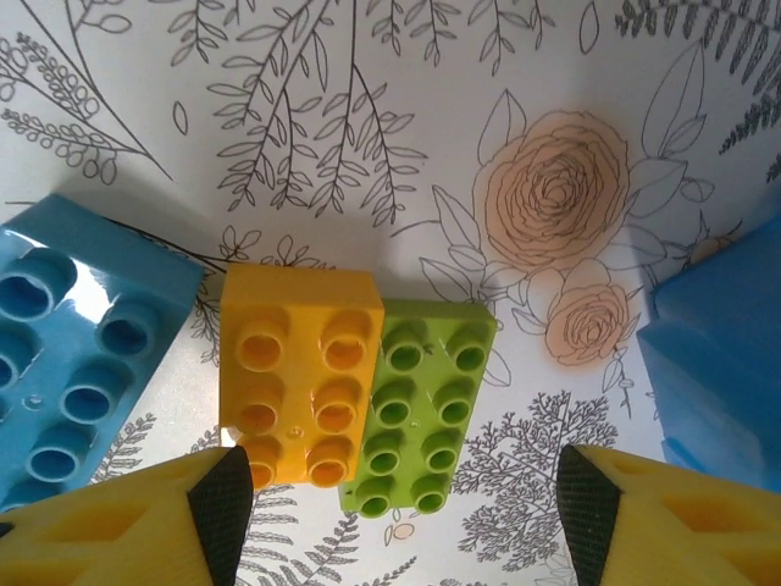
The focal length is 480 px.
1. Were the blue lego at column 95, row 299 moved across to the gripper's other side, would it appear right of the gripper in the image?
yes
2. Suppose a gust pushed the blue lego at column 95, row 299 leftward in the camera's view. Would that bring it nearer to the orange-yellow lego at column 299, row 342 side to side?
no
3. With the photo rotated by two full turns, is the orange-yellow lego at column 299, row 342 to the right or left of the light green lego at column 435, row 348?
left
